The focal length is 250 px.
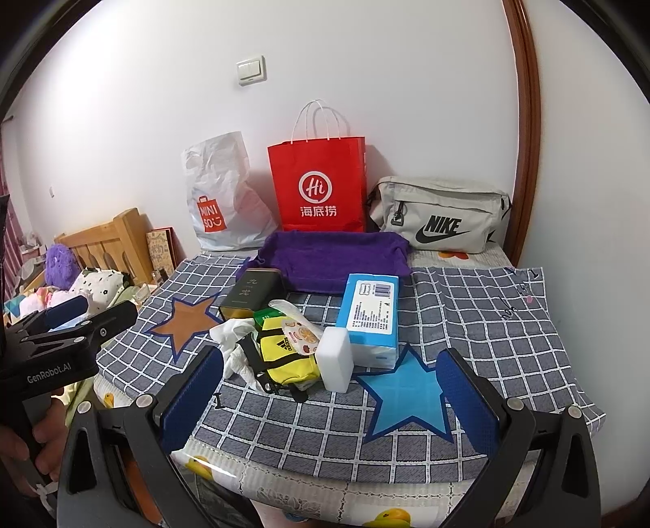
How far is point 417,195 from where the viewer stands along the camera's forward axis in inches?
22.12

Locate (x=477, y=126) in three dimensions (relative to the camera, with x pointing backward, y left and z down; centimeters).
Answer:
(-52.4, -41.9, -42.6)

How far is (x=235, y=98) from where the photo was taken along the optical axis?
580 millimetres

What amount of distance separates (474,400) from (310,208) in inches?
24.18

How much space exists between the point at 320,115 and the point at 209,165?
331mm

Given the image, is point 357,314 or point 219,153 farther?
point 219,153

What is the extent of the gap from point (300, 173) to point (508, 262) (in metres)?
0.597

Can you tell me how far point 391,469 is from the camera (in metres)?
0.216

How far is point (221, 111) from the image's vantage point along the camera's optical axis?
1.993ft

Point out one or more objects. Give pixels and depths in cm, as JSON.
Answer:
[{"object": "blue star", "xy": [406, 401], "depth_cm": 29.3}, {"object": "white sponge block", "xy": [333, 358], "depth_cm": 27.5}, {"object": "snack packet", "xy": [300, 332], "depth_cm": 33.7}]

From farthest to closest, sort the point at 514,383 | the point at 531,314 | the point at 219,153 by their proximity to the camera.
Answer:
the point at 219,153 → the point at 531,314 → the point at 514,383

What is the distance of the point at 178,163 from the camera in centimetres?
72.3

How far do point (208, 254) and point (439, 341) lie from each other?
63.1cm

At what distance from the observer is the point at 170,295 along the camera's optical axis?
519 millimetres

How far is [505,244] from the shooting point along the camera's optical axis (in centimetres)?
69.2

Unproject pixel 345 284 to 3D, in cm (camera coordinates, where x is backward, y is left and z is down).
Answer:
(-47.0, -2.9, 1.6)

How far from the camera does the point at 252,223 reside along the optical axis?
63.6 cm
